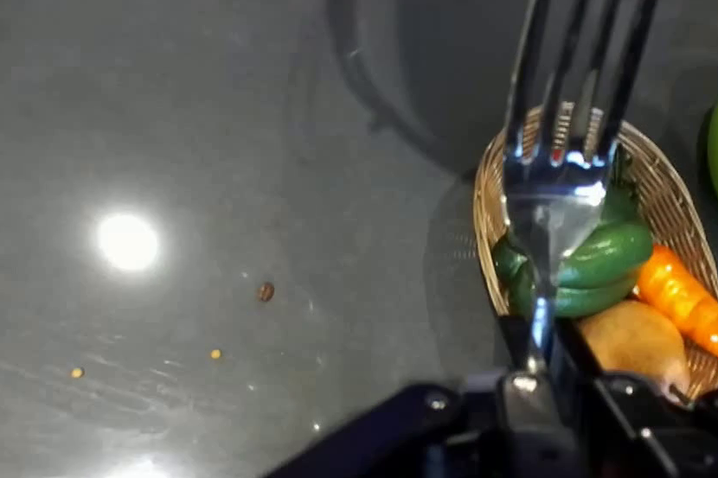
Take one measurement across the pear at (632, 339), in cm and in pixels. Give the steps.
Actual size: about 7.2 cm
Edge pixels: (579, 321), (687, 358)
Size in the image = sqrt((687 - 579)^2 + (358 - 321)^2) = 114 px
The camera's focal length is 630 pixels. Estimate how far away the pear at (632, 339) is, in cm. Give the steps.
Distance from the camera = focal length * actual size / size in the image = 630 * 7.2 / 114 = 39.8 cm
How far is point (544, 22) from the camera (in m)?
0.13
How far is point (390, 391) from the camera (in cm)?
41.3
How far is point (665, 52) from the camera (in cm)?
54.7
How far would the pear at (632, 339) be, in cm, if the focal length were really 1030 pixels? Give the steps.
Distance from the camera = focal length * actual size / size in the image = 1030 * 7.2 / 114 = 65.1 cm
